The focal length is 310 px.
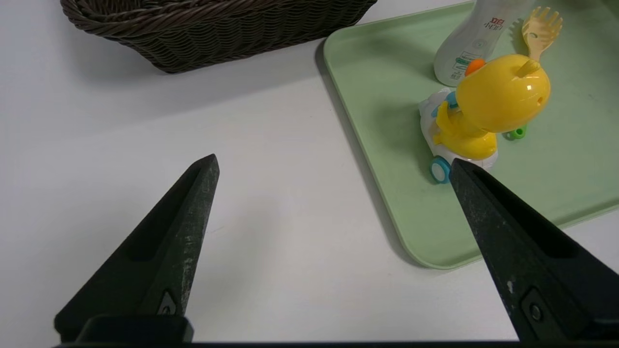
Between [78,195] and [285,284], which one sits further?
[78,195]

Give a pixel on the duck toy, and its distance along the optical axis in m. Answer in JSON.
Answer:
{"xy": [488, 106], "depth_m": 0.209}

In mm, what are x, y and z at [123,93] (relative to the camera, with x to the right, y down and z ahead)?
(-192, -86, 320)

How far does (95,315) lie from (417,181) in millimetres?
274

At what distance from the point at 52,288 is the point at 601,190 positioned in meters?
0.496

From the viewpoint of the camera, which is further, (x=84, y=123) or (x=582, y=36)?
(x=582, y=36)

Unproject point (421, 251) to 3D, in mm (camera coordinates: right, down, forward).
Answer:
(98, 66, 269)

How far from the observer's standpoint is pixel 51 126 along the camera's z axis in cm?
30.3

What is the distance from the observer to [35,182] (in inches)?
11.07

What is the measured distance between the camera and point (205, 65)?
33.2 cm

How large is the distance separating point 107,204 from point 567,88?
485mm

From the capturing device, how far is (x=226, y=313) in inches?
9.76

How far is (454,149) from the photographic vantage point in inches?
10.33

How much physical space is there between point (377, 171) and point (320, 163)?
55 mm

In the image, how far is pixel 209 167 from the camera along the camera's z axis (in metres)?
0.112

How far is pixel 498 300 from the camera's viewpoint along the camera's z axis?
0.849ft

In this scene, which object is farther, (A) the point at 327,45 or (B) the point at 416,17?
(B) the point at 416,17

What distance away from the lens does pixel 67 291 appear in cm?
24.9
